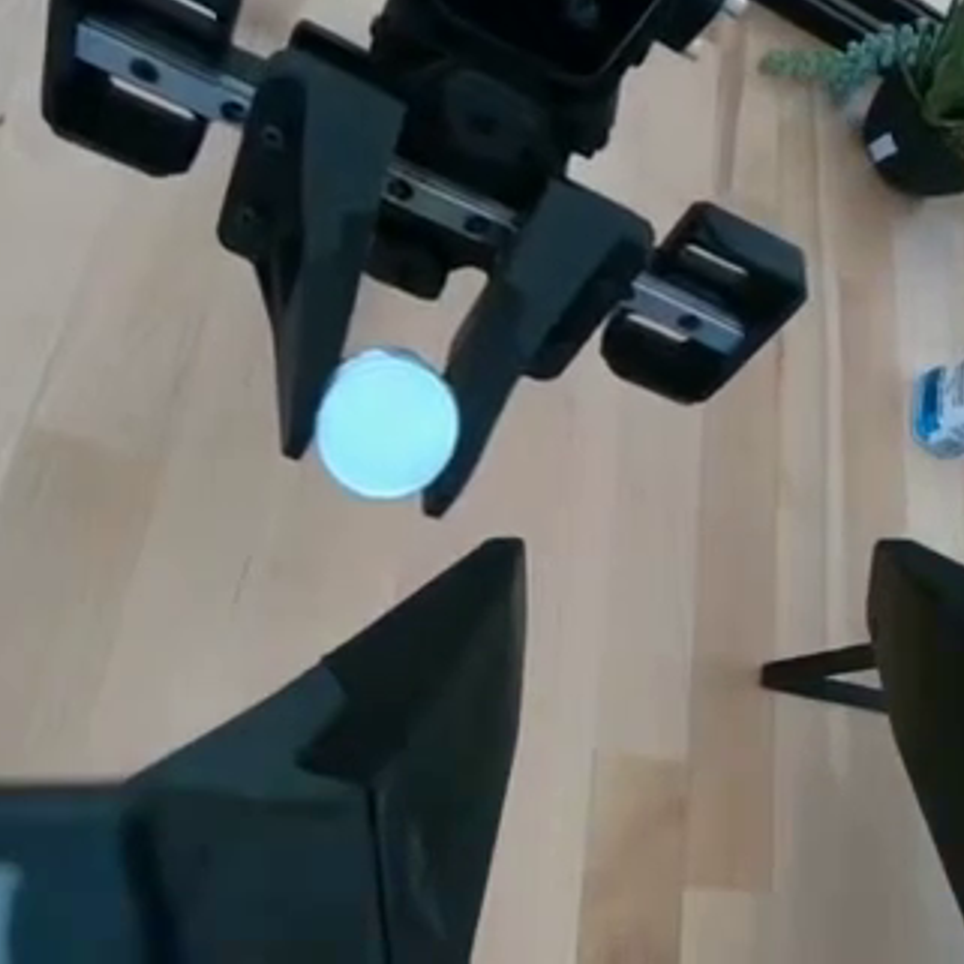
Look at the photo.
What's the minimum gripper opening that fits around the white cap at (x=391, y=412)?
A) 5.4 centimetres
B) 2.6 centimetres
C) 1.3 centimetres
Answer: B) 2.6 centimetres
